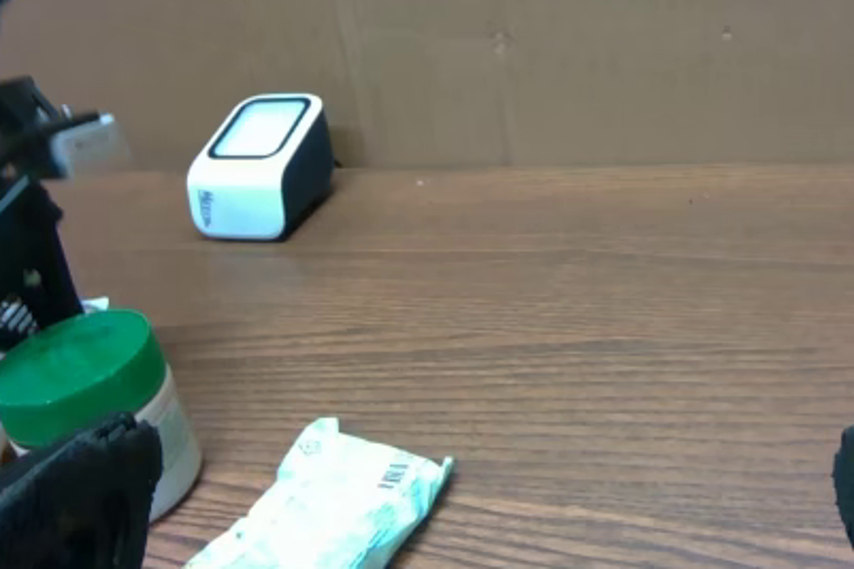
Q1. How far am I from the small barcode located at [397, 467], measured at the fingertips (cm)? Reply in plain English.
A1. The gap from the gripper tips to the small barcode located at [397, 467] is around 23.6 centimetres.

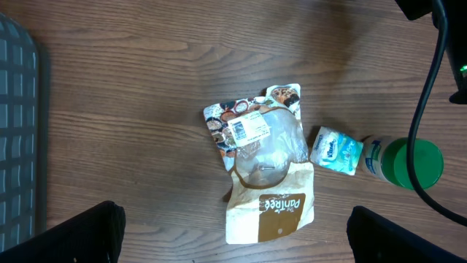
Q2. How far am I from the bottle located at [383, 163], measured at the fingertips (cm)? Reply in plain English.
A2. The gap from the gripper tips to the bottle located at [383, 163] is around 29.0 centimetres.

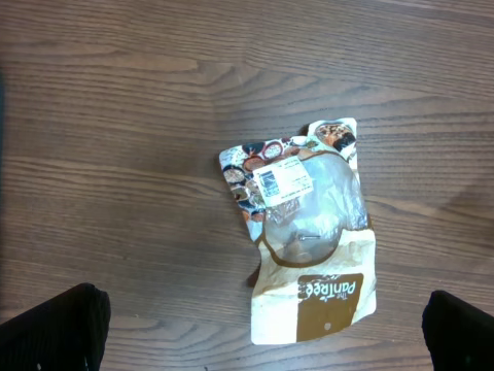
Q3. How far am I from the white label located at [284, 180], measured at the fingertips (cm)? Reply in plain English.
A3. The gap from the gripper tips to the white label located at [284, 180] is around 22.6 centimetres.

